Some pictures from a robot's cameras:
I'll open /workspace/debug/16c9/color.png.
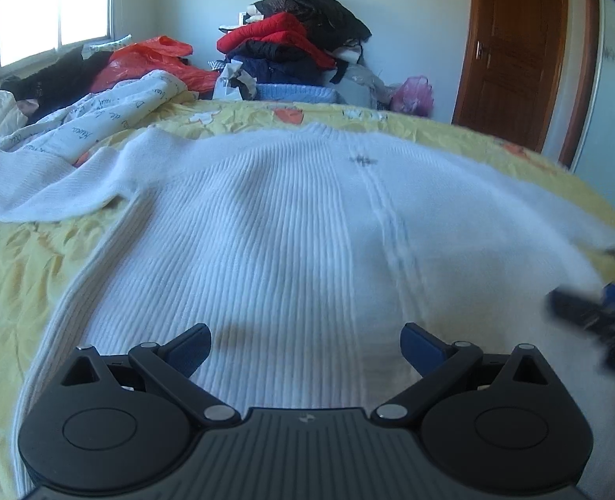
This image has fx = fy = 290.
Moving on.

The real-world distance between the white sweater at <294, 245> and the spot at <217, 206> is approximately 96 millimeters.
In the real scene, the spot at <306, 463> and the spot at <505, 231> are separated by 360 millimeters, point to point.
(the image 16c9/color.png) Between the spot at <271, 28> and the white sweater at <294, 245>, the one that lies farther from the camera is the spot at <271, 28>.
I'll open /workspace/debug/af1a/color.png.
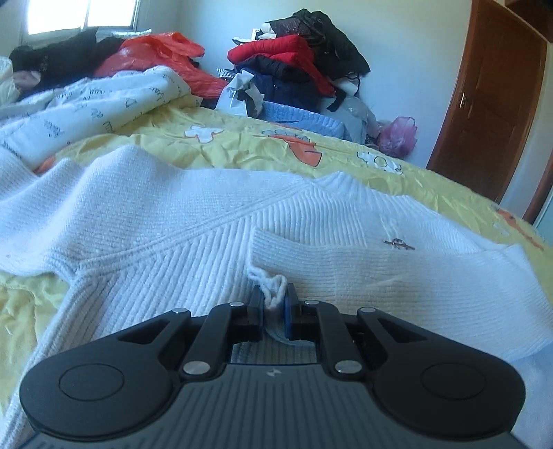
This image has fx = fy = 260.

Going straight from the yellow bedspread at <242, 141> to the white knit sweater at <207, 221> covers 216 millimeters.
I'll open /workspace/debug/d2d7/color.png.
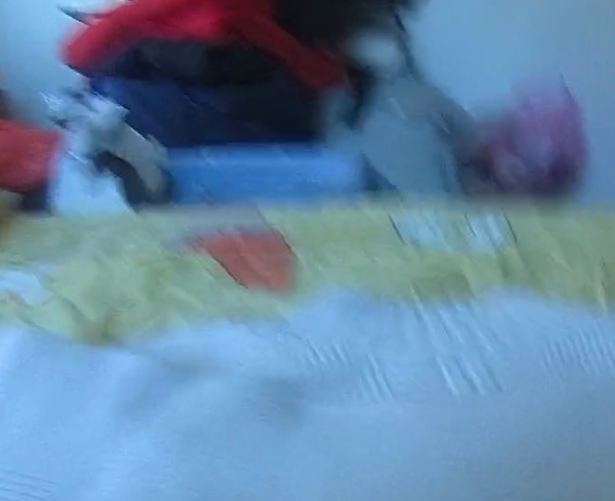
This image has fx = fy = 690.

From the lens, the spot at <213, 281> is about 437 millimeters away.
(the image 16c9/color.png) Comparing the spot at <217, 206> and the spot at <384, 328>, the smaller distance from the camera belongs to the spot at <384, 328>.
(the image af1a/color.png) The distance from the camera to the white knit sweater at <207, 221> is 176 millimeters.
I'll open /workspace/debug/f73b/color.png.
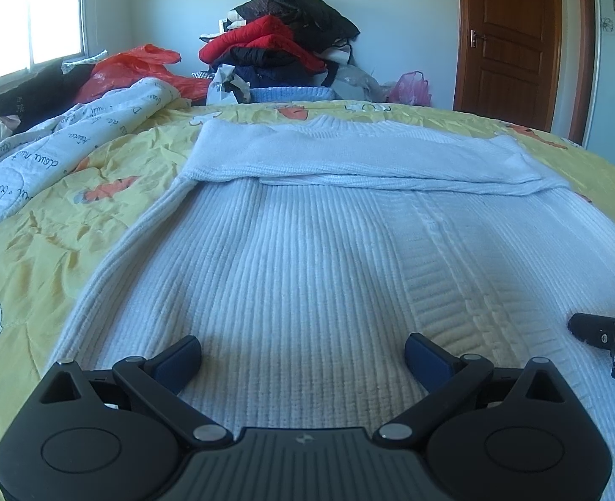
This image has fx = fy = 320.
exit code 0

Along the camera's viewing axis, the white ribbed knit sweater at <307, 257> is 193 millimeters out.
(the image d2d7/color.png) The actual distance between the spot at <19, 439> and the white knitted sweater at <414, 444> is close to 151 millimeters.
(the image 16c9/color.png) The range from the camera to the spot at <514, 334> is 187 millimeters.
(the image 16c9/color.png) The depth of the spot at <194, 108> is 590 millimeters.
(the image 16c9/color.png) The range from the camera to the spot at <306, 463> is 45 millimeters.
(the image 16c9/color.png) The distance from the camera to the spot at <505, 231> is 302 millimeters.
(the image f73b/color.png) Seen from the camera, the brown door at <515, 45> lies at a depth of 1608 millimeters.
